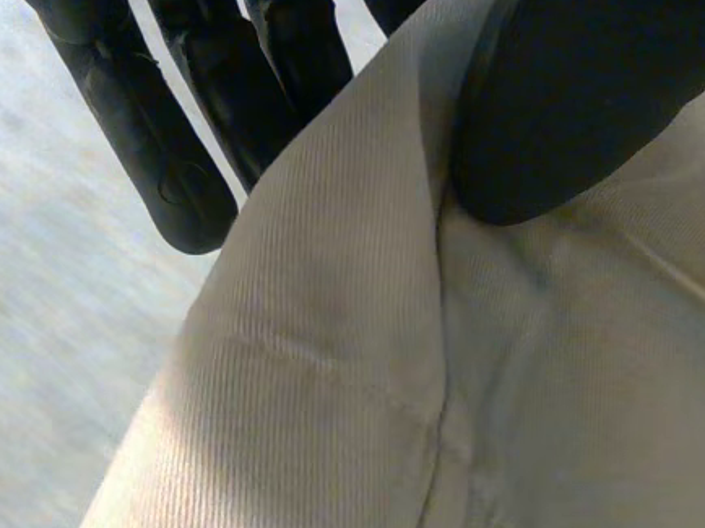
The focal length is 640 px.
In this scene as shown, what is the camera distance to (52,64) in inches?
21.99

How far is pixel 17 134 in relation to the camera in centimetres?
54.7

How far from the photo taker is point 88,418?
56.1 centimetres

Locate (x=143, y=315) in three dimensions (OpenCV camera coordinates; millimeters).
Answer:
(-188, 46, 580)

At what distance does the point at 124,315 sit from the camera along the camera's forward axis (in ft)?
1.885

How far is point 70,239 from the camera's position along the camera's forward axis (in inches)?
22.05

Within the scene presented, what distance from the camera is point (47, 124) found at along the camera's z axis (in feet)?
1.823

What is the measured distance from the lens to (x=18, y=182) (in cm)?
54.6

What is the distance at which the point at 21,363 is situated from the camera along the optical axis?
54.3 cm

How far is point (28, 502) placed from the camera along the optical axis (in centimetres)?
54.2

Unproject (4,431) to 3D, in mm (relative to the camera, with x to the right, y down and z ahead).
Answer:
(-288, 138, 537)
